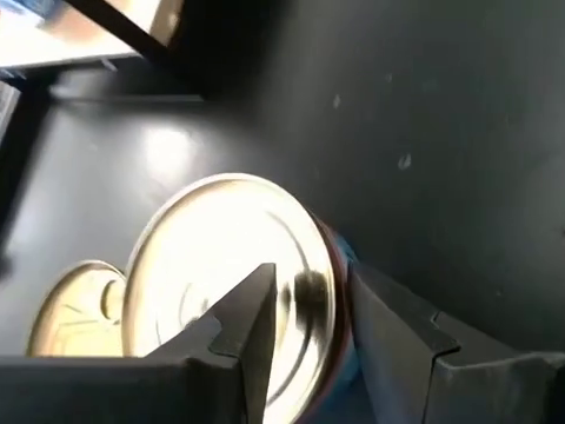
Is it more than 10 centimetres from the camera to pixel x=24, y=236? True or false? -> True.
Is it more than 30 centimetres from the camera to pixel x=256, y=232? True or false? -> False.
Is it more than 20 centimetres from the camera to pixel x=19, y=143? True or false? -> True.
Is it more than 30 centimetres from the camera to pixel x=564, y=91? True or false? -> False.
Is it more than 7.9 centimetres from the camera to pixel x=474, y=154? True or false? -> True.
